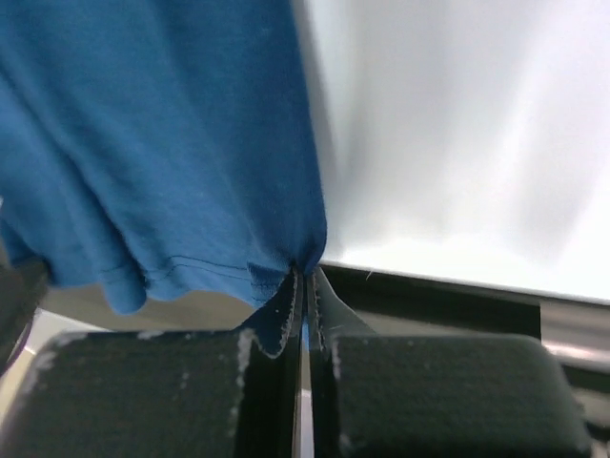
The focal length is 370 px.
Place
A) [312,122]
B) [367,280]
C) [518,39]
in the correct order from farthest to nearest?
1. [367,280]
2. [312,122]
3. [518,39]

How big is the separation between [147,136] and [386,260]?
127mm

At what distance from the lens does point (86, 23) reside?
0.141m

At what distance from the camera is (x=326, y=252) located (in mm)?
190

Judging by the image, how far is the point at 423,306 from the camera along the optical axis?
18.9cm

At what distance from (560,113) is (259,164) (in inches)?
4.19

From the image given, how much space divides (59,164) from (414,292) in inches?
7.94

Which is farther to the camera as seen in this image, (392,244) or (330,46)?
(392,244)

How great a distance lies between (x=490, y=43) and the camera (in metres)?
0.101

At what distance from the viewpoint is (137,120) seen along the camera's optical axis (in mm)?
171

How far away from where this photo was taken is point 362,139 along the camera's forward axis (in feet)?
0.452

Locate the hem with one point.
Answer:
[191, 271]

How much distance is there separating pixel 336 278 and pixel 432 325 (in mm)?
54

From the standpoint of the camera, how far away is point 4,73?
0.550 ft

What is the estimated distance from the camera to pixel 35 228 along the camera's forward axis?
0.227 m

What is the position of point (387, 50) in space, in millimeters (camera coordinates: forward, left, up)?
(112, -23, 57)

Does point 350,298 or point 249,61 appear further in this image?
point 350,298

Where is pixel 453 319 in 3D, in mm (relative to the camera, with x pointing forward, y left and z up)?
(187, -71, -41)
